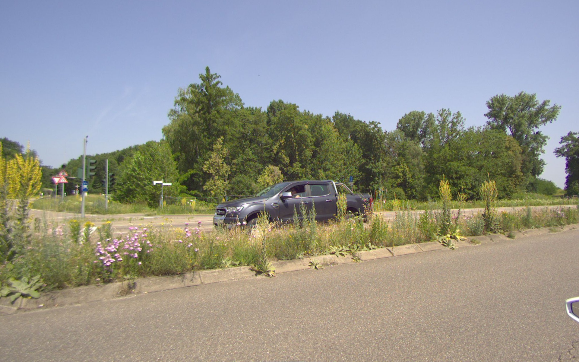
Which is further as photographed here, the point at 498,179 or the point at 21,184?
the point at 498,179

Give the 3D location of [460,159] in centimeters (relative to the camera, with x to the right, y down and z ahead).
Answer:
(3059, -418, 5375)

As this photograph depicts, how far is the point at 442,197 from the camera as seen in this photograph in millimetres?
8125

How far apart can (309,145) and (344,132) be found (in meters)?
25.3

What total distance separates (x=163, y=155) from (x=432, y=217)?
101 feet

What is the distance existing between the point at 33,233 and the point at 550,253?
10017 millimetres

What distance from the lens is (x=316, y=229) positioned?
6.26 m

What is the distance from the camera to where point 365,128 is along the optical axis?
238ft

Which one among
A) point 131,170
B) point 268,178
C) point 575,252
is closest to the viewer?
point 575,252

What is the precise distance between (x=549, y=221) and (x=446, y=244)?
7059mm

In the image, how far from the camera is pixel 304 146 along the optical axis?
56273 mm

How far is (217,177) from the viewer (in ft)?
152

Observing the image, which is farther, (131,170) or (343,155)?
(343,155)

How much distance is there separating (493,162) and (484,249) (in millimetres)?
61791

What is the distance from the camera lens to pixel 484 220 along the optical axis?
9.02 m

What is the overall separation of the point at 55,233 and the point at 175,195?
34.0 meters

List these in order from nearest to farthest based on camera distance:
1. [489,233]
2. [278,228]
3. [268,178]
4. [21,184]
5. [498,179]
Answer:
[21,184], [278,228], [489,233], [268,178], [498,179]

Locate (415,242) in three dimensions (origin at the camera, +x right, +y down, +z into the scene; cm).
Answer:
(289, 134, 695)

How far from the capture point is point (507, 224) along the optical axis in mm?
9608

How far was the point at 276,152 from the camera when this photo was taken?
6673 cm

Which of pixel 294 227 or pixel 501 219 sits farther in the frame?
pixel 501 219

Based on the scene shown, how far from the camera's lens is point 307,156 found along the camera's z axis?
5622 cm

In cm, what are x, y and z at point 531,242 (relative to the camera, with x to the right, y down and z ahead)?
(648, 153, 804)
